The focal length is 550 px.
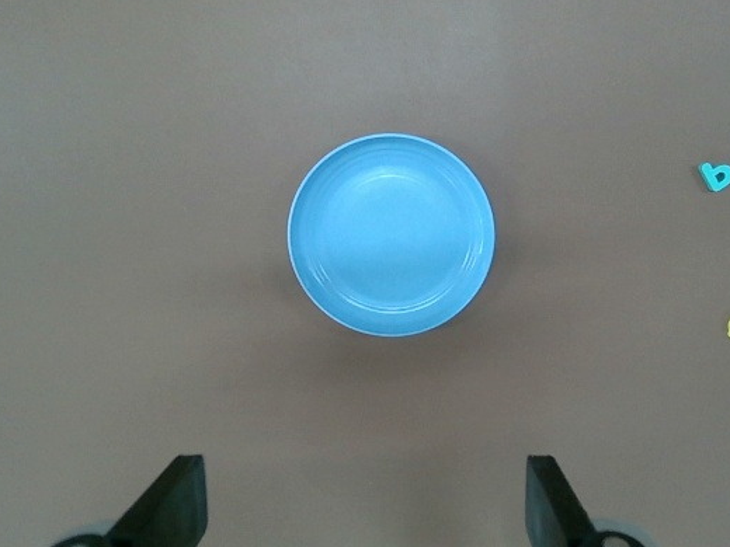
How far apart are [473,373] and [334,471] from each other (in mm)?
191

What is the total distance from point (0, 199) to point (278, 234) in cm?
27.7

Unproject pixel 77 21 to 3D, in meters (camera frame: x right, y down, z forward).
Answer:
(-0.264, -0.233, 0.512)

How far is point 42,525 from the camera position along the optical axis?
64.9 centimetres

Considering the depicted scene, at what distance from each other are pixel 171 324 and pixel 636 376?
0.493m

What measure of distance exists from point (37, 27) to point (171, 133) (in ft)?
0.497

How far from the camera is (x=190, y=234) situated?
0.555m

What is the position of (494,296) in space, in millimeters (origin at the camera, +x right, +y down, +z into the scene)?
(133, 24, 551)

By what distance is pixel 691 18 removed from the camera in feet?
1.557

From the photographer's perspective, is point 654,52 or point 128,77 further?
point 128,77

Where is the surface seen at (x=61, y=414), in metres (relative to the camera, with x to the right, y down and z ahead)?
(-0.329, 0.153, 0.613)

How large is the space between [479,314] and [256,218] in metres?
0.246

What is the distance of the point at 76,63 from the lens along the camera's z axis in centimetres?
52.1

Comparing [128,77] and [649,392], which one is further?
[649,392]

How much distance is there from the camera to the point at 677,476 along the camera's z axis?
0.588 metres

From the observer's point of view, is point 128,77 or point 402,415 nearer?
point 128,77

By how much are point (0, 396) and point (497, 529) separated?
1.859 feet

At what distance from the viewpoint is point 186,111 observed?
1.724ft

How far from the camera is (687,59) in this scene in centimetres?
48.3

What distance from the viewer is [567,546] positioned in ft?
0.369

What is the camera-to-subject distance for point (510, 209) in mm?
529
